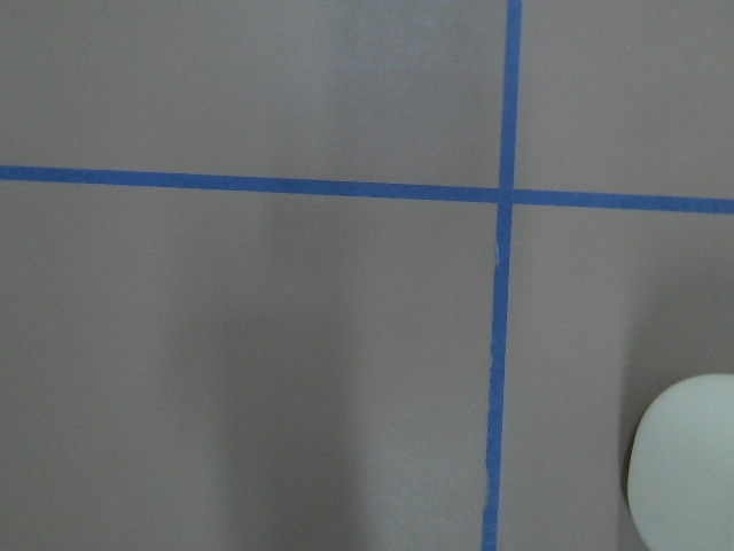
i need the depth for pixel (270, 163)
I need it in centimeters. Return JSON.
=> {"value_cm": 36}
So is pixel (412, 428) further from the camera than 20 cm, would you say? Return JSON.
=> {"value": true}
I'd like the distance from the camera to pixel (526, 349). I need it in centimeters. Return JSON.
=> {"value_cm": 35}
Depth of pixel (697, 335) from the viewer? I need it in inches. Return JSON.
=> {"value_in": 14}
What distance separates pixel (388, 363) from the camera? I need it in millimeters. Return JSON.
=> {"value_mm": 357}
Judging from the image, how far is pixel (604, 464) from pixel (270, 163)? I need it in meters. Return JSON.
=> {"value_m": 0.30}
